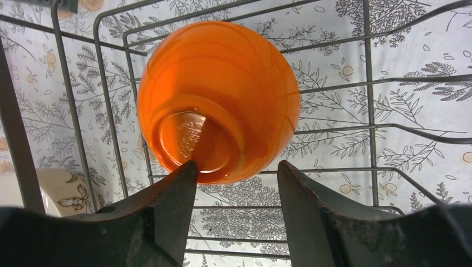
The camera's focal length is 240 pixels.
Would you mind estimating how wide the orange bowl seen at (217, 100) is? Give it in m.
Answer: A grasp on the orange bowl seen at (217, 100) requires a jaw opening of about 0.100 m.
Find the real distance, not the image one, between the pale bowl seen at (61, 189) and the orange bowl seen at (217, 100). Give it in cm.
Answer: The actual distance between the pale bowl seen at (61, 189) and the orange bowl seen at (217, 100) is close to 19.8 cm.
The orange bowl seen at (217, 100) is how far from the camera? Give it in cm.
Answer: The distance from the camera to the orange bowl seen at (217, 100) is 12.7 cm.
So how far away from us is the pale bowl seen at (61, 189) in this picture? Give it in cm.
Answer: Seen from the camera, the pale bowl seen at (61, 189) lies at a depth of 22.6 cm.
